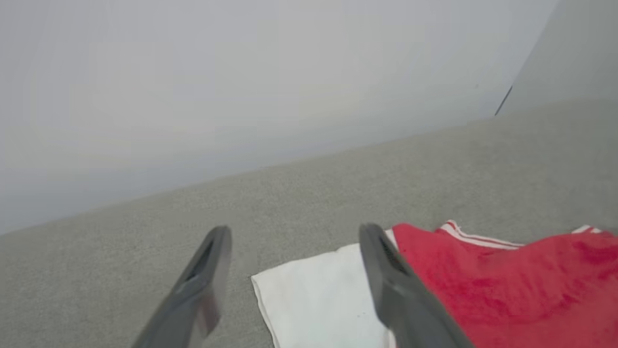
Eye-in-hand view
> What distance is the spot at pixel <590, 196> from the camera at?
393 mm
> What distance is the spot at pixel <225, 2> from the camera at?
358 mm
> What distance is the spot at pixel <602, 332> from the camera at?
256 mm
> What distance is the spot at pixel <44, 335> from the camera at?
243 mm
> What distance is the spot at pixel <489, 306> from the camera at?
273 mm
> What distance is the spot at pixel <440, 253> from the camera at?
299 mm
